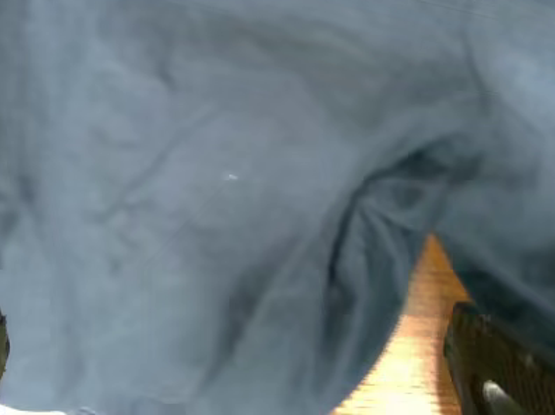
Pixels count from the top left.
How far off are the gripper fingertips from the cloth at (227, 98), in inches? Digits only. 5.7
